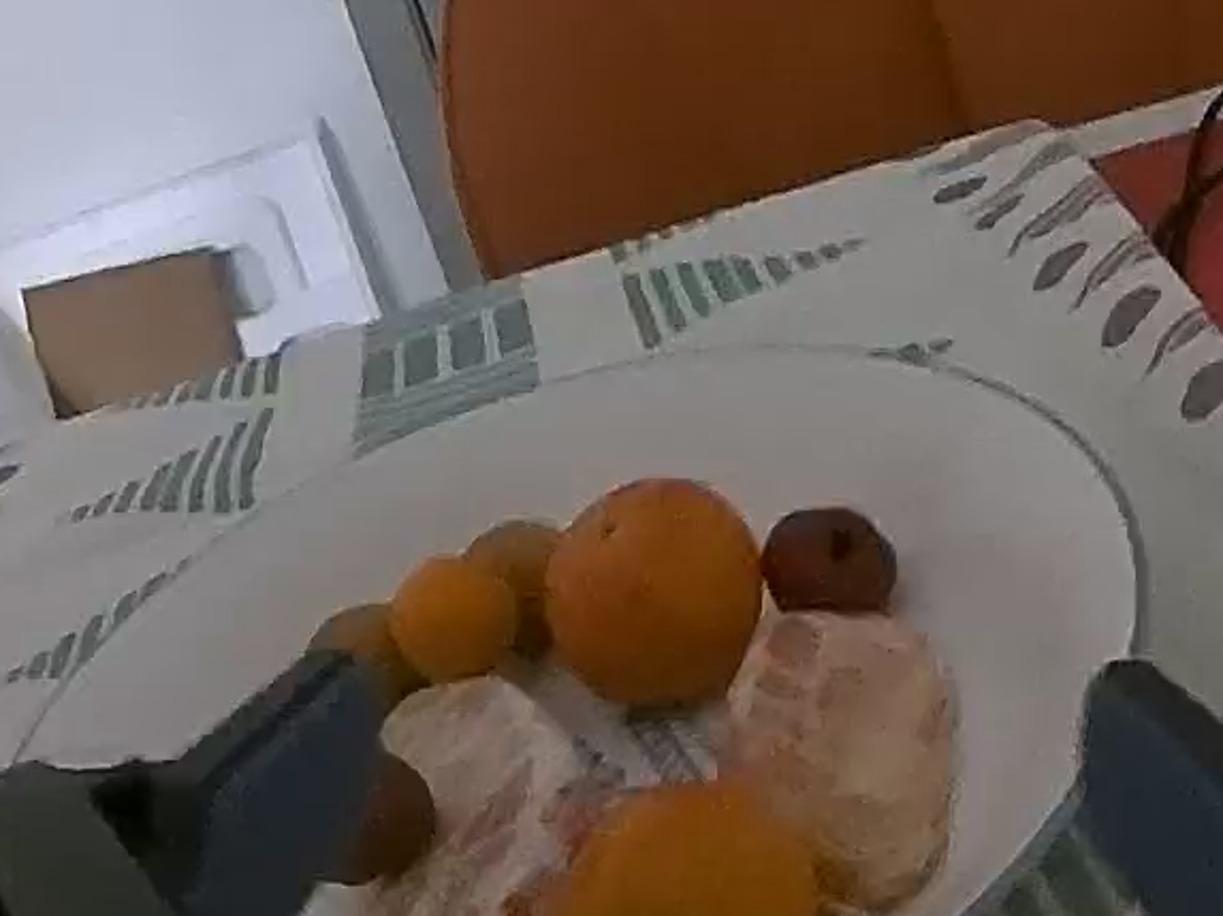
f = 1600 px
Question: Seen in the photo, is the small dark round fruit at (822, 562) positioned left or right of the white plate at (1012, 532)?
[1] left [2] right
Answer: [1] left

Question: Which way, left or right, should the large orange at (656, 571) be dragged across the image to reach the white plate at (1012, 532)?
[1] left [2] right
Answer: [2] right

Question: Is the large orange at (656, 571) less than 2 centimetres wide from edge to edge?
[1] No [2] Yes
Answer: [1] No

